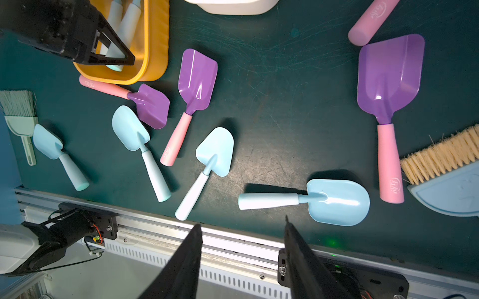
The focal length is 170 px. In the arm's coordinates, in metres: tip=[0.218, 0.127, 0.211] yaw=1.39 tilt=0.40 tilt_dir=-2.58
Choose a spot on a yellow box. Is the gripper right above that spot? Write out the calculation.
Yellow box: pixel (148, 48)
Going straight down, the gripper lands at: (272, 152)
Error right in the picture ≈ -0.179 m
Error up in the picture ≈ 0.149 m
Picture right, in the arm's axes = (cos(yaw), sin(yaw)) = (cos(1.39), sin(1.39)) = (0.180, 0.984)
Picture up, in the arm's axes = (-sin(yaw), cos(yaw)) = (-0.984, 0.180)
Move = error right × picture right + error up × picture up = -0.179 × (0.180, 0.984) + 0.149 × (-0.984, 0.180) = (-0.179, -0.149) m
New position = tip + move = (0.218, 0.127) + (-0.179, -0.149) = (0.039, -0.022) m
Distance to move = √((-0.179)² + (-0.149)²) = 0.233 m
Lined up (within 0.02 m)? 0.233 ≥ 0.02, so no
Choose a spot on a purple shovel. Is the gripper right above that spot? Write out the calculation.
Purple shovel: pixel (391, 58)
Going straight down, the gripper lands at: (272, 152)
Error right in the picture ≈ 0.146 m
Error up in the picture ≈ 0.126 m
Picture right, in the arm's axes = (cos(yaw), sin(yaw)) = (cos(1.39), sin(1.39)) = (0.180, 0.984)
Picture up, in the arm's axes = (-sin(yaw), cos(yaw)) = (-0.984, 0.180)
Move = error right × picture right + error up × picture up = 0.146 × (0.180, 0.984) + 0.126 × (-0.984, 0.180) = (-0.098, 0.166) m
New position = tip + move = (0.218, 0.127) + (-0.098, 0.166) = (0.120, 0.293) m
Distance to move = √((-0.098)² + 0.166²) = 0.193 m
Lined up (within 0.02 m)? 0.193 ≥ 0.02, so no
